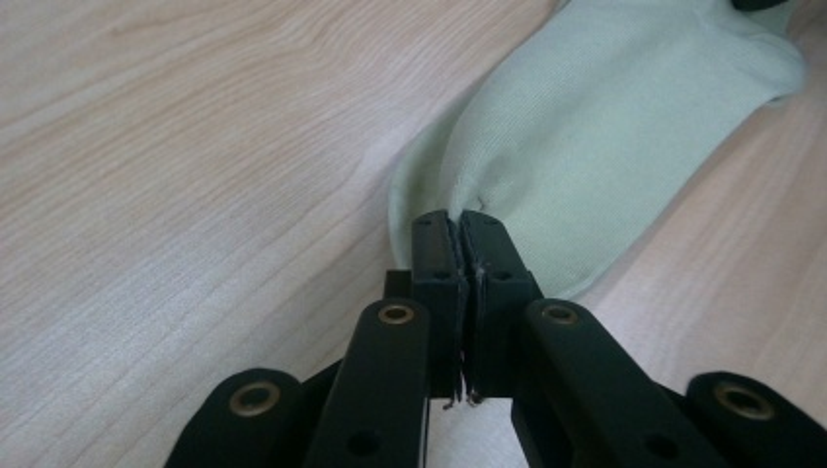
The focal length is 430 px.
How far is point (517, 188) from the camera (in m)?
0.135
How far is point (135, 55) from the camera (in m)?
0.151
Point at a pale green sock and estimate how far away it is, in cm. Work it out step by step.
Location: (566, 151)
Opposite edges: (516, 53), (662, 207)
Span in pixels = sqrt((662 - 516)^2 + (207 - 53)^2) = 212 px
Physical span: about 7.4 cm
Distance = focal length * physical span / span in pixels = 430 * 7.4 / 212 = 15.0 cm
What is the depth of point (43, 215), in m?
0.130
